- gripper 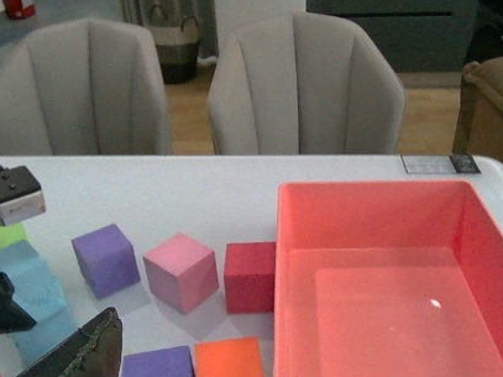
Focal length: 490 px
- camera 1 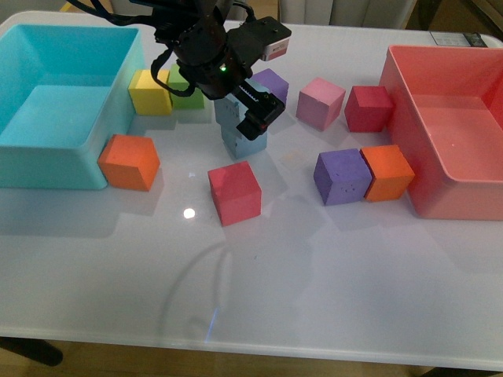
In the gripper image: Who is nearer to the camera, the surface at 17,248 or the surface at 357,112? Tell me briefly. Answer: The surface at 17,248, by the look of it.
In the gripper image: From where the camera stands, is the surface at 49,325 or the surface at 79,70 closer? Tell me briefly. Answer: Closer: the surface at 49,325
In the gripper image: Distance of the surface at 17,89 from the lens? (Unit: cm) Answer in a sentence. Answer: It's 122.6 centimetres away.
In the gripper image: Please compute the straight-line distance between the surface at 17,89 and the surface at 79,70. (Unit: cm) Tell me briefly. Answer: Roughly 14.9 centimetres.
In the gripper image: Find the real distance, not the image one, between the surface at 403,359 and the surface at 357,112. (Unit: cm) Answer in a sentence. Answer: My estimate is 81.5 centimetres.
